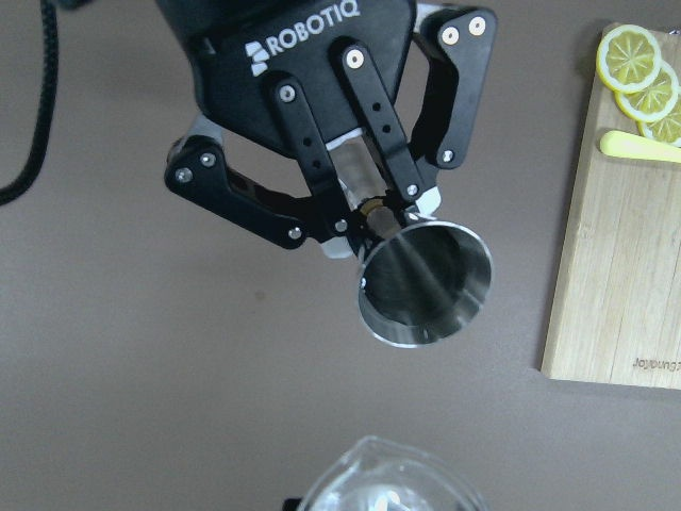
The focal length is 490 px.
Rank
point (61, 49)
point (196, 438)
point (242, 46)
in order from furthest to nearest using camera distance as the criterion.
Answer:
point (196, 438)
point (61, 49)
point (242, 46)

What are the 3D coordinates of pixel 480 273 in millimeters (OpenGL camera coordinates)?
(48, -7, -171)

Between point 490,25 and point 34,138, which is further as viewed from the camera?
point 34,138

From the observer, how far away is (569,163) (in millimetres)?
462

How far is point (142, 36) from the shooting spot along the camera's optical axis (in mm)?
400

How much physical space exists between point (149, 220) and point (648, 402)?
0.523m

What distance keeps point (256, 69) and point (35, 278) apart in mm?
343

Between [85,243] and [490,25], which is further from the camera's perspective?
[85,243]

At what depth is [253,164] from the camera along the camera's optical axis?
425 mm

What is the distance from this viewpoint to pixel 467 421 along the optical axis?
48.4 cm

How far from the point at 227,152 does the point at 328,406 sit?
0.815 ft

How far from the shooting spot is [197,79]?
170mm

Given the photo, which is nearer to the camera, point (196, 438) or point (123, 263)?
point (123, 263)

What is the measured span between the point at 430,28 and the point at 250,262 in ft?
0.963

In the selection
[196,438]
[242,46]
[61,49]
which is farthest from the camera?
[196,438]

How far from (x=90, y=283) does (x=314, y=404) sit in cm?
22.5

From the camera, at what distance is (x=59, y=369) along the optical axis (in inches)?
16.77

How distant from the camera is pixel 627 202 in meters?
0.456

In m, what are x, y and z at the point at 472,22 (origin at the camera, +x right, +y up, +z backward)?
(0.047, 0.083, -0.176)

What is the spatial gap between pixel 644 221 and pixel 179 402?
46.1 cm

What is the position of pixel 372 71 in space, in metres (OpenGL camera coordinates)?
(0.011, 0.065, -0.176)

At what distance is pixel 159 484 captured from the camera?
45.1 centimetres

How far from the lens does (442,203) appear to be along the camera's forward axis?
0.451 metres
